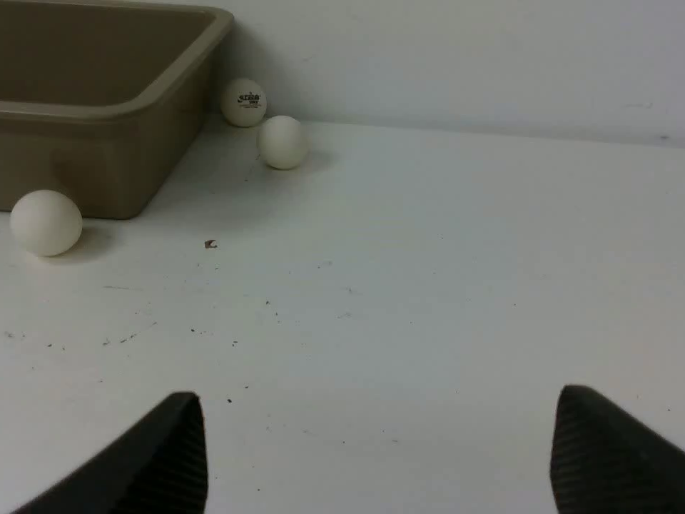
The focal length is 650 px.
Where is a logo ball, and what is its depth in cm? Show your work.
Location: (243, 101)
Edge pixels: (243, 78), (243, 127)
Apparent size = 127 − 78 = 49 px
Physical size ≈ 4.0 cm
Depth = focal length × physical size ÷ apparent size = 650 × 4.0 ÷ 49 = 53.1 cm
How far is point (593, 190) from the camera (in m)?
0.499
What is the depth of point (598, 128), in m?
0.583
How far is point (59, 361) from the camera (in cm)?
33.7
